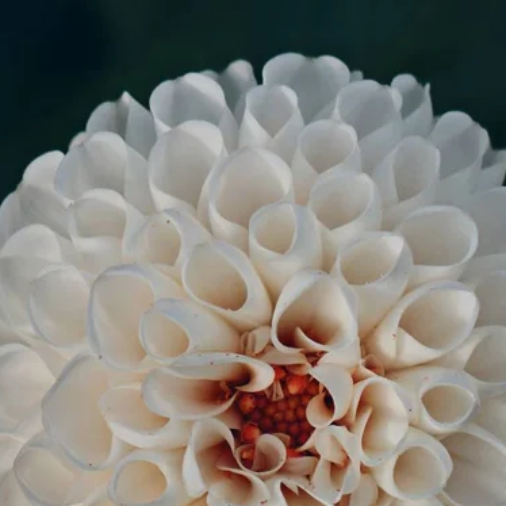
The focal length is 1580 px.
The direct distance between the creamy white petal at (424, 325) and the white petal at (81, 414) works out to 4 cm.
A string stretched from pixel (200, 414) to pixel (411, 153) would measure 4 cm.
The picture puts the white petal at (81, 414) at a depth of 18 cm.
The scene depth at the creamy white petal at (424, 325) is 18 cm.
